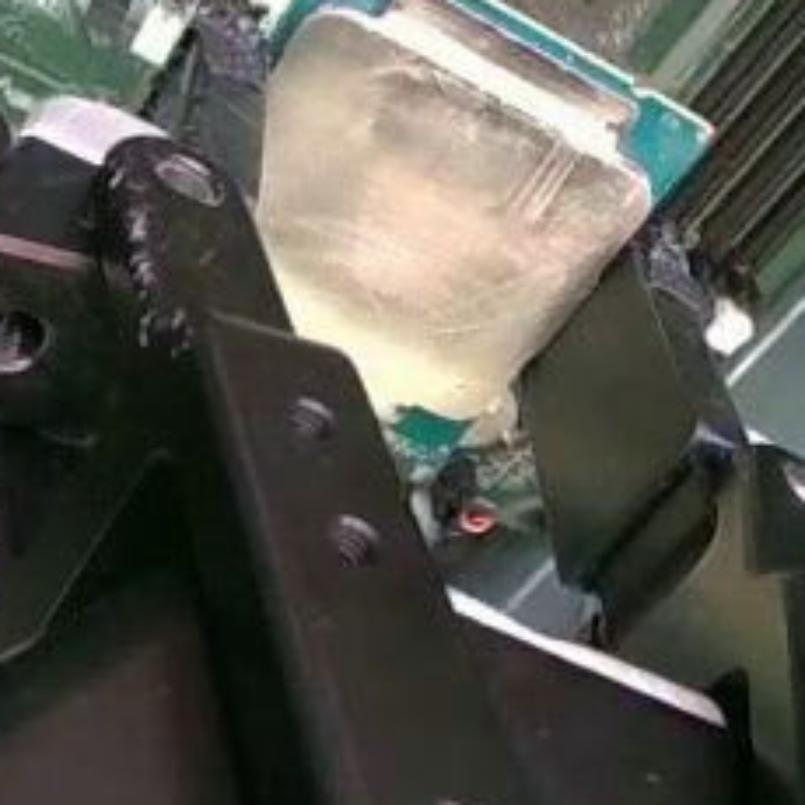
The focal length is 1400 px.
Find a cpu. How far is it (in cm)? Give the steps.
Location: (453, 187)
Endpoints: (268, 105), (583, 294)
Size in the image = √((583 - 268)² + (294 - 105)²) = 367 px
Physical size ≈ 4.0 cm
Distance = focal length × physical size / size in the image = 1400 × 4.0 / 367 = 15.3 cm
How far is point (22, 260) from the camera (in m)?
0.104
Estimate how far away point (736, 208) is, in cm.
29.2
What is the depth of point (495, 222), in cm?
14.6
